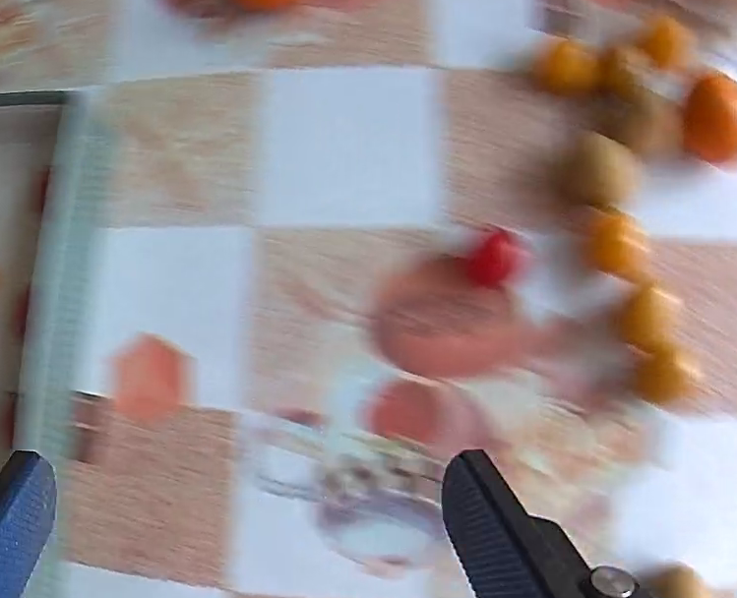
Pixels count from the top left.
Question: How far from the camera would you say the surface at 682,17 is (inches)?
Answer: The depth is 8.7 inches.

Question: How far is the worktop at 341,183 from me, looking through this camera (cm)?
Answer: 21.2 centimeters from the camera.

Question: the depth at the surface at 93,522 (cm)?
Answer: Approximately 19.3 centimeters.

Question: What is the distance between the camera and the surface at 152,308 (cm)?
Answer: 20.6 centimeters from the camera.

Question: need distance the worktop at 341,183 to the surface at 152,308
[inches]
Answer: Approximately 3.2 inches.

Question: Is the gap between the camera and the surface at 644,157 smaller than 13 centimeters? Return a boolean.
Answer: False

